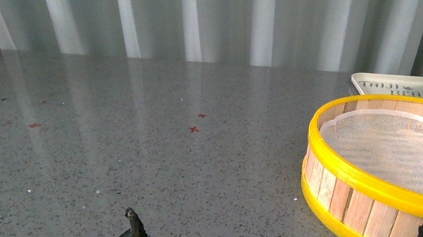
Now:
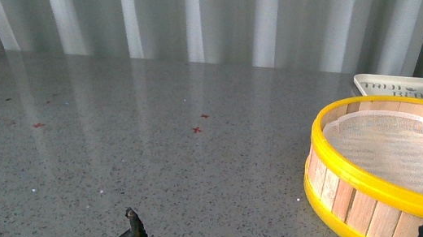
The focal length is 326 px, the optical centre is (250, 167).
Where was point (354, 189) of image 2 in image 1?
[351, 188]
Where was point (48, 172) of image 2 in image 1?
[44, 172]
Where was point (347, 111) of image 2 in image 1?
[344, 110]
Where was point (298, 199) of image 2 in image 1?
[295, 198]
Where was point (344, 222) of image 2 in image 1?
[341, 222]
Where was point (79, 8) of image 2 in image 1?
[75, 7]
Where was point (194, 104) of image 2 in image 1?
[192, 103]
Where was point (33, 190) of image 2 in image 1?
[29, 190]
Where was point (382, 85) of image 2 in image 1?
[380, 84]
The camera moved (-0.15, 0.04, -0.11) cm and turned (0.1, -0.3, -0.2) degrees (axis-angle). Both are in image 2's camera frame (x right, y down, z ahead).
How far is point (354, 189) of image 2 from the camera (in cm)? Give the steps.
In image 1: (351, 188)
Lens distortion: small
Corrected for the turn = (351, 188) rotated by (-0.1, 0.3, 0.2) degrees = (353, 189)
Parallax in x = 353 - 354 = -1 px, too small to triangulate
Depth by eye ≈ 24.6 cm
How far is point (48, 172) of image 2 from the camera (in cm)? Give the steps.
In image 1: (44, 172)
Lens distortion: small
Corrected for the turn = (44, 172) rotated by (-0.1, 0.3, 0.2) degrees = (46, 172)
Parallax in x = 46 - 48 = -2 px, too small to triangulate
Depth by eye ≈ 33.7 cm
